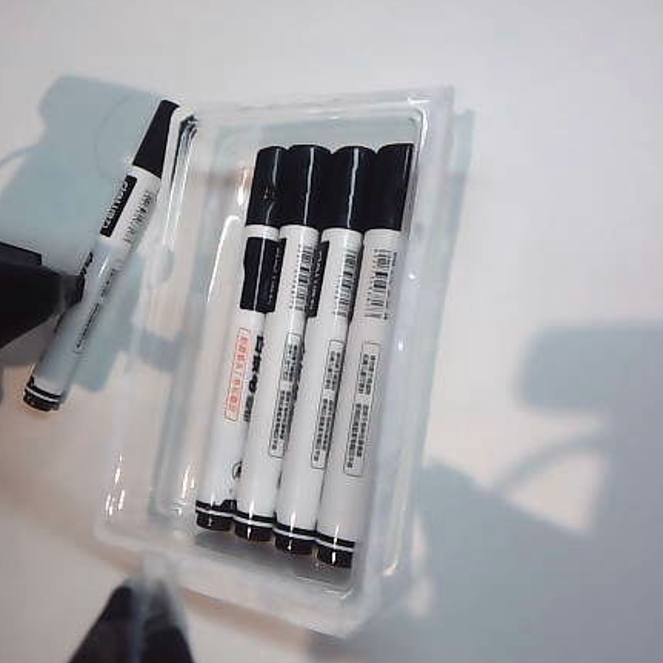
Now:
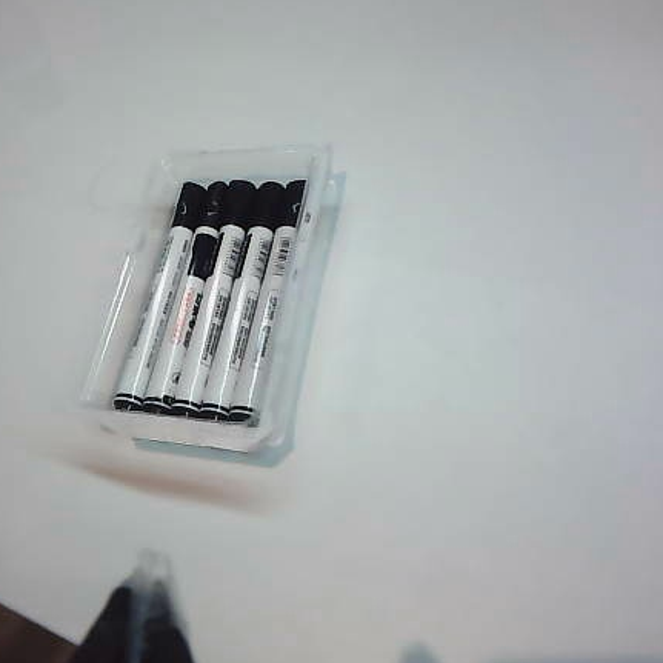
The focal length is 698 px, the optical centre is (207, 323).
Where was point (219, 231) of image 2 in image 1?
[280, 233]
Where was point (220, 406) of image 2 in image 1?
[301, 530]
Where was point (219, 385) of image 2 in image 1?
[297, 493]
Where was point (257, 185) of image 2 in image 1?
[332, 150]
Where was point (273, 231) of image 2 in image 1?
[361, 236]
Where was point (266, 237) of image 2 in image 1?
[352, 247]
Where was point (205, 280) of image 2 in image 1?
[265, 316]
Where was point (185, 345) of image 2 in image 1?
[245, 420]
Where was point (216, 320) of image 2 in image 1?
[285, 385]
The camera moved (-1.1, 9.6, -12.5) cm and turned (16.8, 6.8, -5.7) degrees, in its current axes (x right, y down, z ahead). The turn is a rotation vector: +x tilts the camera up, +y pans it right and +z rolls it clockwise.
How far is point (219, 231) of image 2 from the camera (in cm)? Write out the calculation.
Match in image 1: (280, 233)
Lens distortion: small
Corrected for the turn = (280, 233) rotated by (-16.8, -6.8, 5.7) degrees = (195, 443)
Shift in y = 443 - 231 = 212 px
Pixels from centre = 443 - 323 = 120 px
Depth = (focal length · move down - pixels from centre · move ahead) / shift = (698 · 9.6 - 120 · (-12.5)) / 212 = (6700.8 - (-1500)) / 212 = 8200.8 / 212 = 38.7 cm
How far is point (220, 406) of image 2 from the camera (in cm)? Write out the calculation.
Match in image 1: (301, 530)
Lens distortion: small
Corrected for the turn = (301, 530) rotated by (-16.8, -6.8, 5.7) degrees = (190, 785)
Shift in y = 785 - 406 = 379 px
Pixels from centre = 785 - 323 = 462 px
Depth = (focal length · move down - pixels from centre · move ahead) / shift = (698 · 9.6 - 462 · (-12.5)) / 379 = (6700.8 - (-5775)) / 379 = 12475.8 / 379 = 32.9 cm
